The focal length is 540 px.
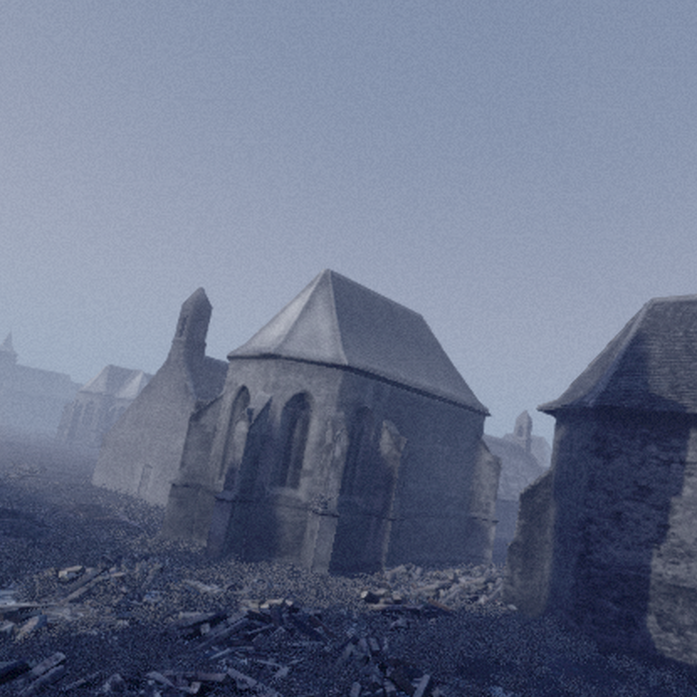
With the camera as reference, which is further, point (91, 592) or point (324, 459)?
point (324, 459)

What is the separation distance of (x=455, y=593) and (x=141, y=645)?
422 inches

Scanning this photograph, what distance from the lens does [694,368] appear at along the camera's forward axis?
1485cm

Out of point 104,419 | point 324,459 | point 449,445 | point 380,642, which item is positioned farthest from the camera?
point 104,419

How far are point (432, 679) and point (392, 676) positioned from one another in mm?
1496

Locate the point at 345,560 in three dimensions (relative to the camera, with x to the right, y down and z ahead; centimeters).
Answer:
(-7, 808, 2009)

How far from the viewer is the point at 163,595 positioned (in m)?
14.2

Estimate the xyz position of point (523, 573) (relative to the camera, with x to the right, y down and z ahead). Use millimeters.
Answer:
(6183, 8000, 18023)

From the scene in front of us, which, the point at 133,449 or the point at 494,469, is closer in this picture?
the point at 494,469

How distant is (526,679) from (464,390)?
663 inches

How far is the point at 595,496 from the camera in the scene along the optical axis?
50.1ft

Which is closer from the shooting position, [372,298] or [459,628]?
[459,628]

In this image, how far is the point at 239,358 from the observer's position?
21.9m

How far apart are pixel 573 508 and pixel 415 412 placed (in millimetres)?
8462

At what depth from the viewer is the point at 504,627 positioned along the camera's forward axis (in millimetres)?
14542

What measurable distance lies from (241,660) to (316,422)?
397 inches

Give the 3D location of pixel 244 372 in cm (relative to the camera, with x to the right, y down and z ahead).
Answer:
(-395, 101, 2150)

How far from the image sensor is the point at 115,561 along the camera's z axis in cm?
1565

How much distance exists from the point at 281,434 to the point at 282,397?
1.36 metres

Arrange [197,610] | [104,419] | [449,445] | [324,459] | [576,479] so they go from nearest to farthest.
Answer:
[197,610] < [576,479] < [324,459] < [449,445] < [104,419]

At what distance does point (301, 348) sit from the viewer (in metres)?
20.9

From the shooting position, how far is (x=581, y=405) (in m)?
15.8

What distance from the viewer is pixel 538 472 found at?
57395mm
